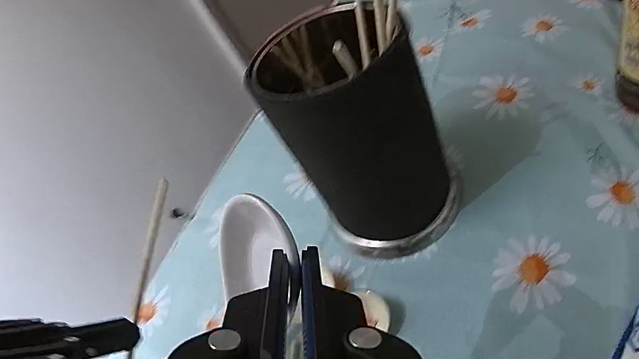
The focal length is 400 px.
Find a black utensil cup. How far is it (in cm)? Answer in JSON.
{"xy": [362, 137], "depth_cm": 22.8}
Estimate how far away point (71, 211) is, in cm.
134.3
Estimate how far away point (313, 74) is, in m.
0.294
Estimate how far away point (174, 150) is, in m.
1.713
